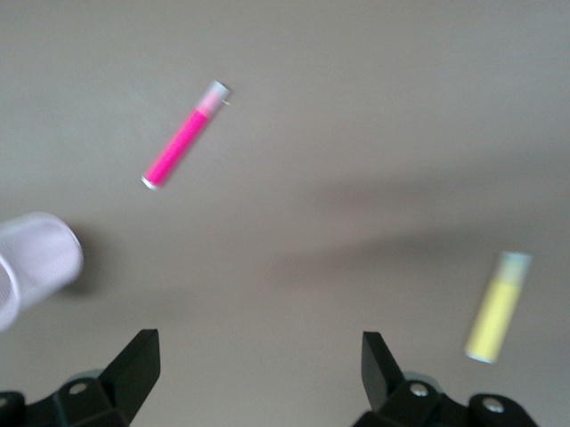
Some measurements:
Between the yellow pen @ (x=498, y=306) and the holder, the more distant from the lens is the yellow pen.
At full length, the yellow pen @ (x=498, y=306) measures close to 0.136 m.
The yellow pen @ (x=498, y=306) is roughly 0.038 m across.
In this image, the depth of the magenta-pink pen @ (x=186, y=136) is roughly 0.363 m.
